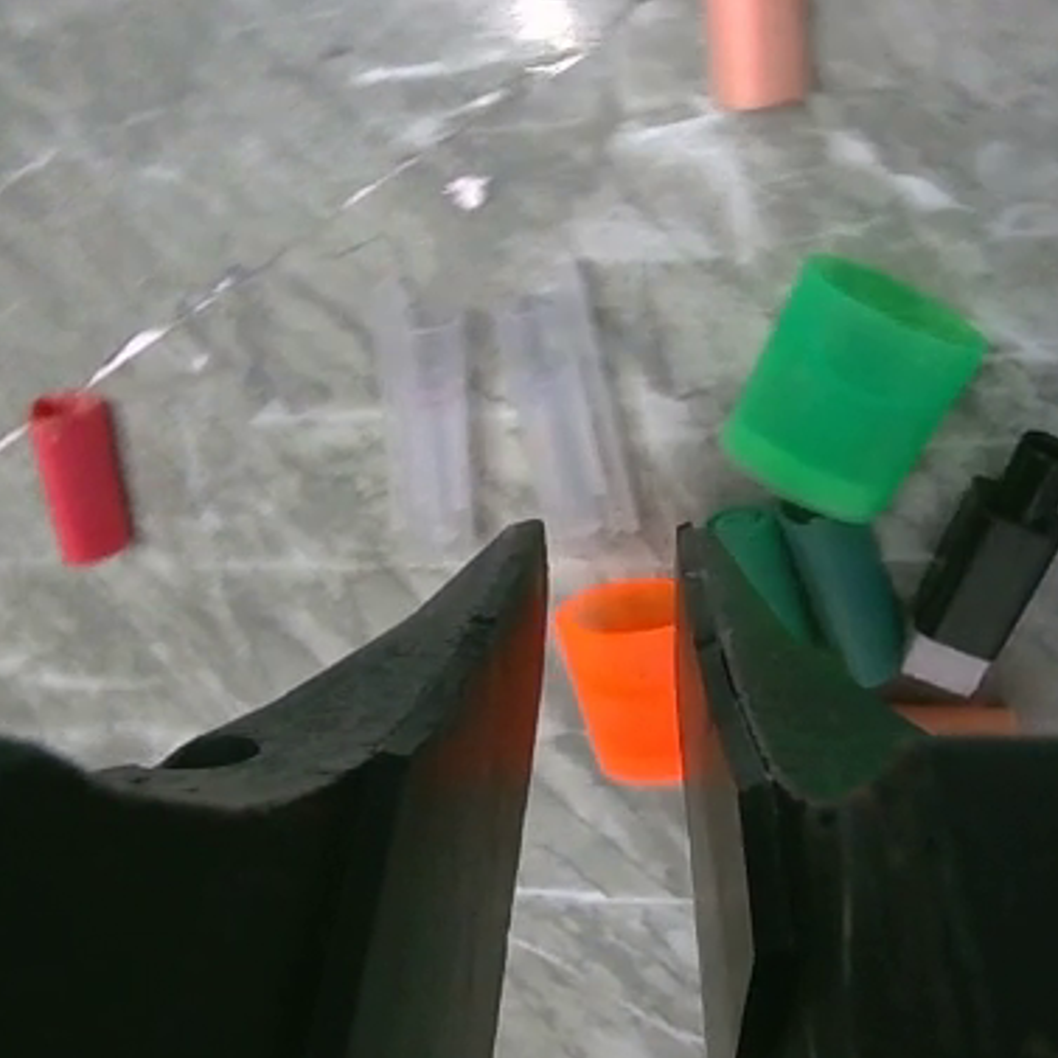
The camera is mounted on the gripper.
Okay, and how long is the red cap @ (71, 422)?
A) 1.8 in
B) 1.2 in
B)
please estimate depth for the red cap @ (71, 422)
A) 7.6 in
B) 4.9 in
A)
